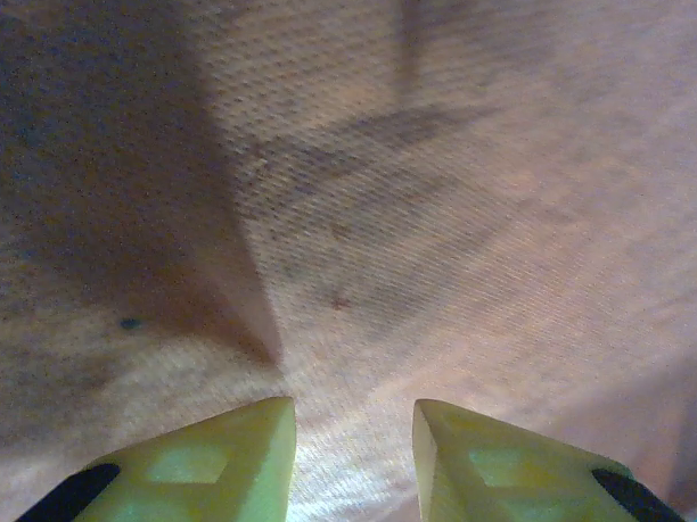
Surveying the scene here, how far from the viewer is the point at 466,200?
87mm

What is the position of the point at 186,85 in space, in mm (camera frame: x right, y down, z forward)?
(-21, -23, 57)

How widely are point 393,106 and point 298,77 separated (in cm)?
1.6

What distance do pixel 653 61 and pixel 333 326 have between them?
82 mm

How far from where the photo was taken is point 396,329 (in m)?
0.10

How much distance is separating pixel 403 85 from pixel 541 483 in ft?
0.21

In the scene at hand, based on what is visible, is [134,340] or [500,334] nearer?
[134,340]

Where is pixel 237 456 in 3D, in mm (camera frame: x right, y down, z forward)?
(-17, 30, 67)

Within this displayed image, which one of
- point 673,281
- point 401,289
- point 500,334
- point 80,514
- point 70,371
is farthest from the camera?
point 673,281

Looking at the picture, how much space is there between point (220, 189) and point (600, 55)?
7.2 centimetres

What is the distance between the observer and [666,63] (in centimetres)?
8.8

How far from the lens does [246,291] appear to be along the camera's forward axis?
78 millimetres

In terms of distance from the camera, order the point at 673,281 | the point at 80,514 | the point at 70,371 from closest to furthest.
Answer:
the point at 80,514 → the point at 70,371 → the point at 673,281

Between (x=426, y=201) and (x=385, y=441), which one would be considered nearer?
(x=426, y=201)

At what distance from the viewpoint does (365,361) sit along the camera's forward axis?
4.02 inches

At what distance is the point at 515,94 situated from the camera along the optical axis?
7.8 cm

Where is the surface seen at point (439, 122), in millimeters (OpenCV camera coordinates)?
(15, -23, 75)

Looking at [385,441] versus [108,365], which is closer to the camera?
[108,365]

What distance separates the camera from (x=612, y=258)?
119mm

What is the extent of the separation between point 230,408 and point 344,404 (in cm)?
2.8

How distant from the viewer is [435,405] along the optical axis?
0.278ft

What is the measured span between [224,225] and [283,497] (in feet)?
0.17

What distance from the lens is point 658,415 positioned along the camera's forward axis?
21.2cm
